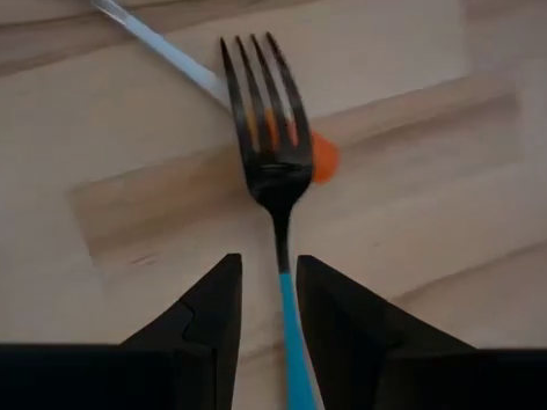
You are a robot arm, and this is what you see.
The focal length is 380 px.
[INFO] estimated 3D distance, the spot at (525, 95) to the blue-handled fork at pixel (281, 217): 0.14 meters
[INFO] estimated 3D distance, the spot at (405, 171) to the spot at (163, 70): 0.11 meters
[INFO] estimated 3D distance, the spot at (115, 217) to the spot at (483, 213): 0.17 meters
